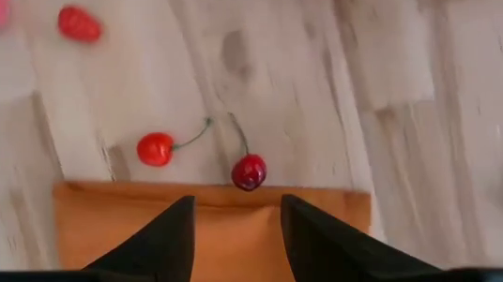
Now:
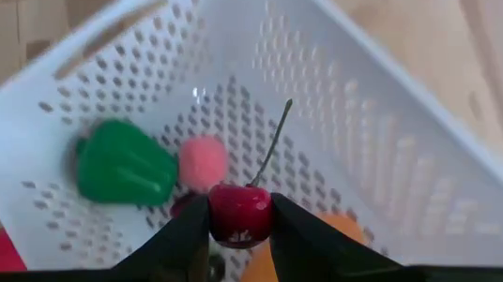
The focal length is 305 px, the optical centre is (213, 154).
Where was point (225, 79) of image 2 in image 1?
out of view
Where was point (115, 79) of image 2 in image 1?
out of view
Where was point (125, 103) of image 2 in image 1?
out of view
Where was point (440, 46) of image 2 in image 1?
out of view
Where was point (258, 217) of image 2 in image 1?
moved
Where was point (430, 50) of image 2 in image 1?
out of view
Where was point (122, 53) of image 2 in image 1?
out of view
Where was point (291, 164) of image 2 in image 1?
out of view
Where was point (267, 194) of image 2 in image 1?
on the gripper
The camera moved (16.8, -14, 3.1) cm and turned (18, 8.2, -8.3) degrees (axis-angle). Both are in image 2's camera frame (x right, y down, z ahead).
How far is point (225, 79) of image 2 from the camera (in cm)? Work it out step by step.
Match in image 1: out of view, so can't triangulate
Depth ≈ 20.4 cm
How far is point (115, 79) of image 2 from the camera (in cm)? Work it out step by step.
Match in image 1: out of view, so can't triangulate
Depth ≈ 15.9 cm
